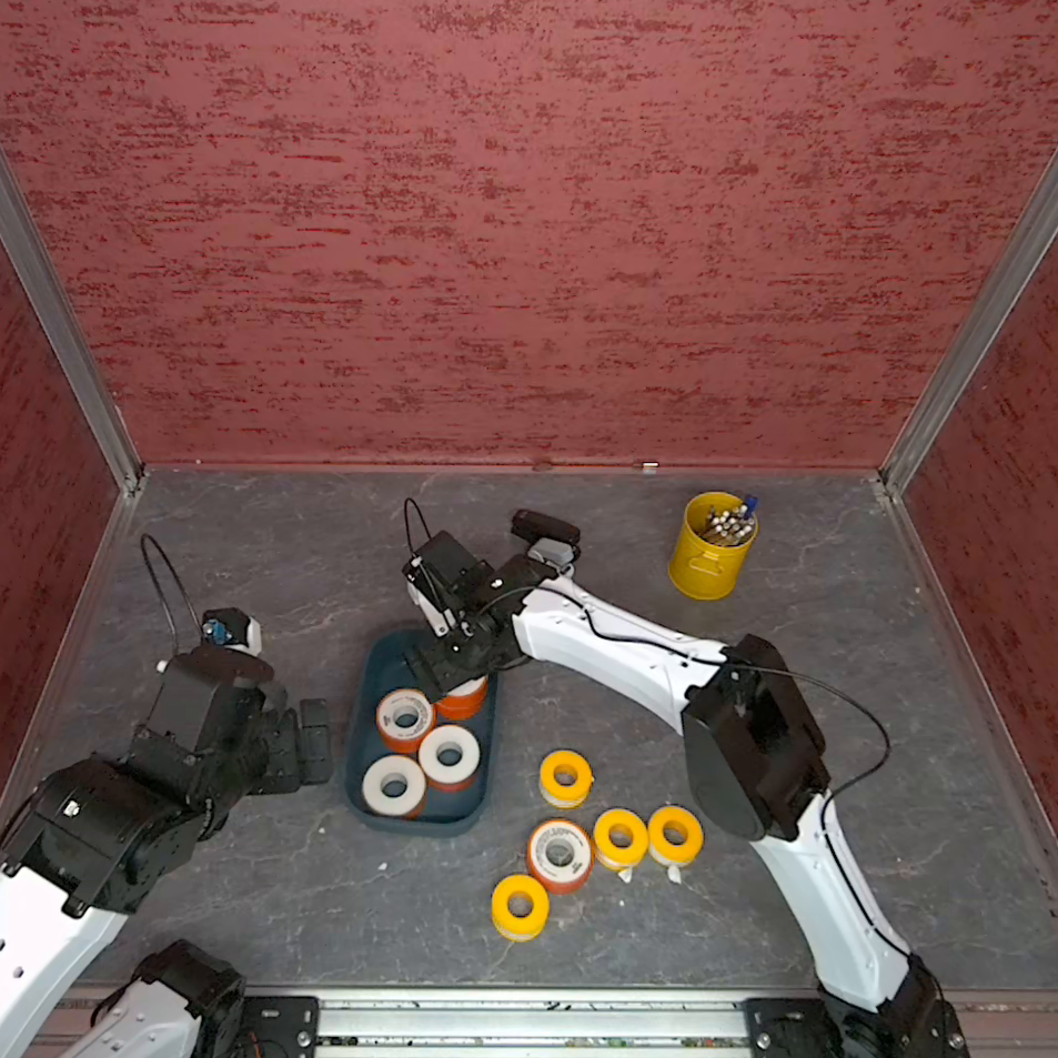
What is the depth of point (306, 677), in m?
1.015
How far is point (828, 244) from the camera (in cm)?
97.9
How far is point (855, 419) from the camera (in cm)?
120.0
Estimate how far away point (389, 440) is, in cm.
123.0
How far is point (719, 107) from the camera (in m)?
0.852
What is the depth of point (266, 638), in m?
1.042
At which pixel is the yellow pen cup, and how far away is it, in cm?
(718, 527), 94.3 cm
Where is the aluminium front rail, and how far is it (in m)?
(368, 1044), 0.768 m
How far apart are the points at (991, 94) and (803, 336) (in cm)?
32.1
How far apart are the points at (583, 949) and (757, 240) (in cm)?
82.9
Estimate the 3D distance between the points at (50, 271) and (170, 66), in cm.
31.4
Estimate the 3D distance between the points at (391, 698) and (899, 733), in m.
0.610
